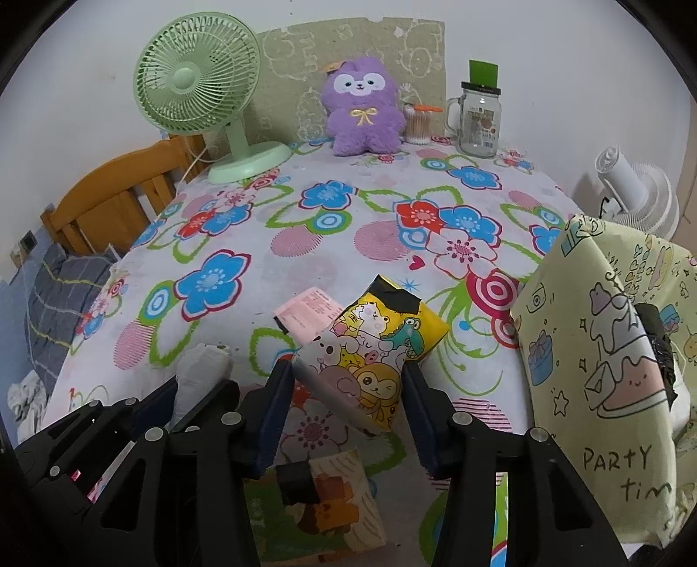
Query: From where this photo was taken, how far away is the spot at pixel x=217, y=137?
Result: 0.50 m
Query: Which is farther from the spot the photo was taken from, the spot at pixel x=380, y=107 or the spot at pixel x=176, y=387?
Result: The spot at pixel x=380, y=107
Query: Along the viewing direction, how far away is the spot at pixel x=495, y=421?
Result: 0.13 m
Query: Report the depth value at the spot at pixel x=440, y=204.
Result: 0.28 m
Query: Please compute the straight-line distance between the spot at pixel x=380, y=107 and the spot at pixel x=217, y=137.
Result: 0.39 m
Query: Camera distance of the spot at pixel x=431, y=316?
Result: 0.14 m
